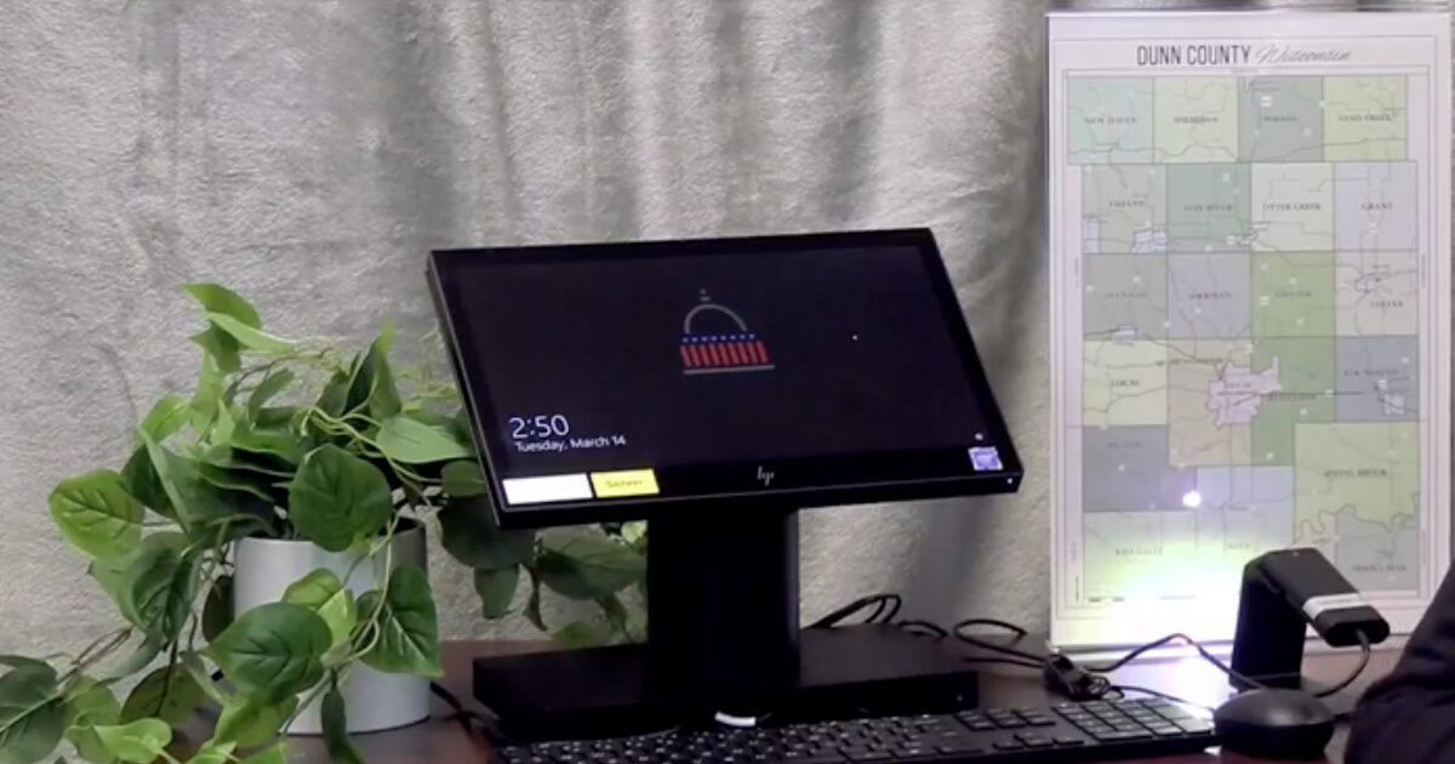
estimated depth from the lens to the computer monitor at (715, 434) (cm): 199.8
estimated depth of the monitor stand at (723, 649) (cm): 200.0
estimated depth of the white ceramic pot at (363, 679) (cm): 199.8
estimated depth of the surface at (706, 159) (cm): 232.4
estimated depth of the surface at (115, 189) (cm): 227.0
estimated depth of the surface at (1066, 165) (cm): 225.4
